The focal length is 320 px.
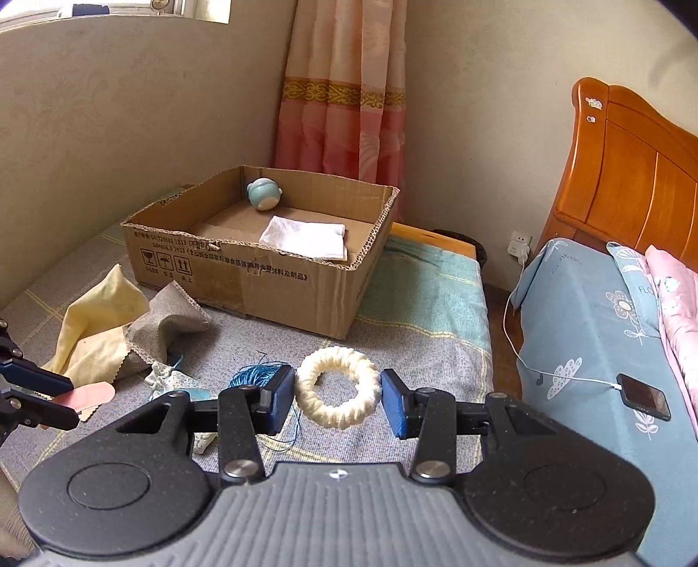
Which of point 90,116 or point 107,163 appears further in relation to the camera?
point 107,163

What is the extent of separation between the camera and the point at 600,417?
401 millimetres

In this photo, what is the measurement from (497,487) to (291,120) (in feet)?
3.113

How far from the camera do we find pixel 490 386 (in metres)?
0.271

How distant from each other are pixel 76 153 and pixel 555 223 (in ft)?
4.143

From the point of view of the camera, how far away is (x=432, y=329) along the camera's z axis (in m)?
0.314

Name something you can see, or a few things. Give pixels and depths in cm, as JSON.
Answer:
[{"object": "bed", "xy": [610, 314], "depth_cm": 58.5}, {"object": "little bag", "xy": [167, 377], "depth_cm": 21.5}]

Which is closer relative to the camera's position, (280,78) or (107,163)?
(107,163)

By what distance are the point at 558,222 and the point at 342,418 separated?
1109 mm

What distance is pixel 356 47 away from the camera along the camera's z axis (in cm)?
66.8

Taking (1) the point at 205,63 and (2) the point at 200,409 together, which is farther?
(1) the point at 205,63

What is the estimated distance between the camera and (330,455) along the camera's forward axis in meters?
0.205

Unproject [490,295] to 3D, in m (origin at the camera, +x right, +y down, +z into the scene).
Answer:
(0.660, -0.021, 1.306)

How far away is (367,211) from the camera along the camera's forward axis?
1.517ft

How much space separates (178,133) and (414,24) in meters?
0.952

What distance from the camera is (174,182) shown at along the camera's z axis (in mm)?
562

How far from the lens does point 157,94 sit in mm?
424

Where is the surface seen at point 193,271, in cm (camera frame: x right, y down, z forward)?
(-13.6, -2.7, 28.5)
